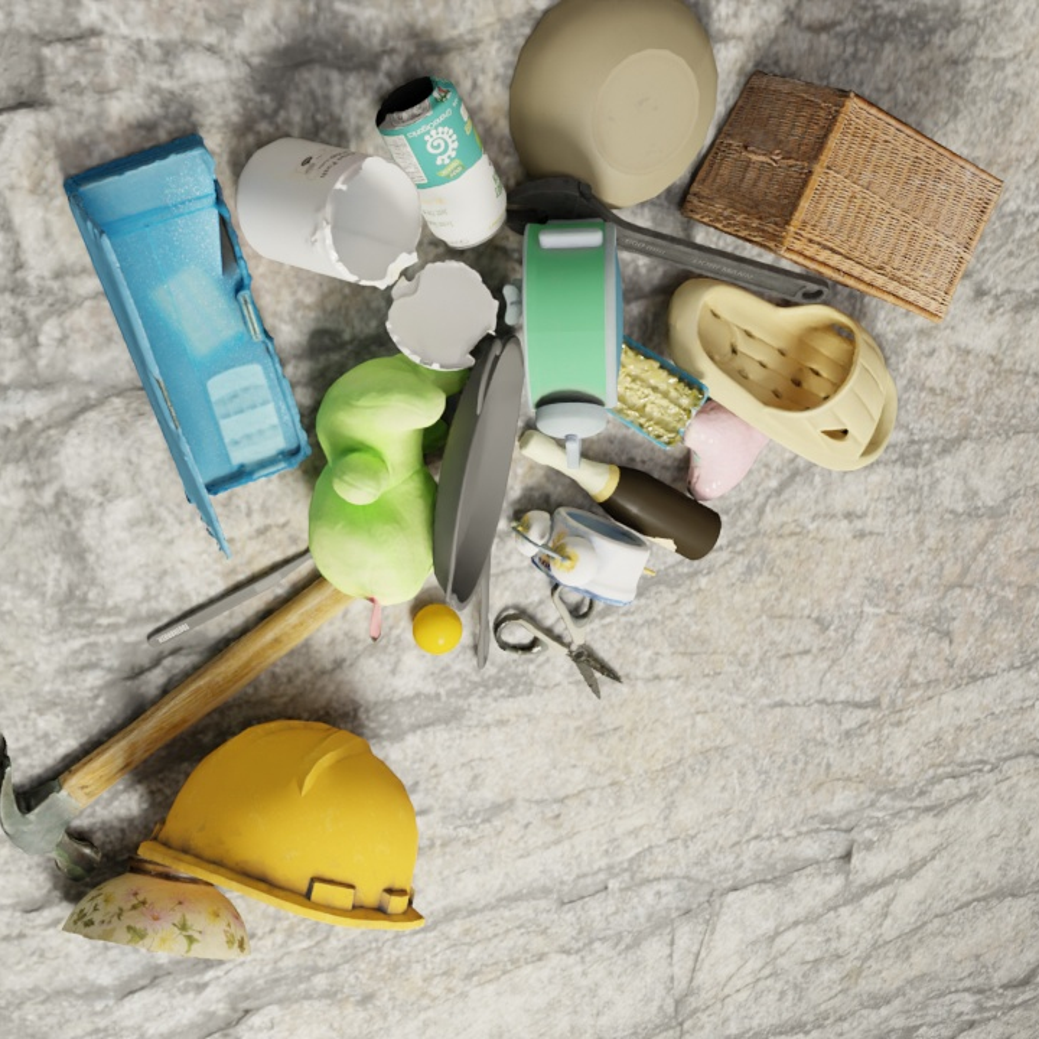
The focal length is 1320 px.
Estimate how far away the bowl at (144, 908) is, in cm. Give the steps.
Edges: (70, 912), (248, 950)
Real size parallel to the image plane ≈ 14.1 cm
Apparent size = √((248 − 70)² + (950 − 912)²) = 182 px
Distance = focal length × real size / apparent size = 1320 × 14.1 / 182 = 102.3 cm
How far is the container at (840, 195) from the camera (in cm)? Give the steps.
Edges: (717, 132), (977, 244)
Real size parallel to the image plane ≈ 20.5 cm
Apparent size = √((977 − 717)² + (244 − 132)²) = 283 px
Distance = focal length × real size / apparent size = 1320 × 20.5 / 283 = 95.6 cm
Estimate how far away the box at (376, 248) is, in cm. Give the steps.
Edges: (250, 158), (495, 329)
Real size parallel to the image plane ≈ 18.2 cm
Apparent size = √((495 − 250)² + (329 − 158)²) = 299 px
Distance = focal length × real size / apparent size = 1320 × 18.2 / 299 = 80.3 cm
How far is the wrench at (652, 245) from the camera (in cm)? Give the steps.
Edges: (507, 196), (827, 284)
Real size parallel to the image plane ≈ 23.6 cm
Apparent size = √((827 − 507)² + (284 − 196)²) = 332 px
Distance = focal length × real size / apparent size = 1320 × 23.6 / 332 = 93.8 cm
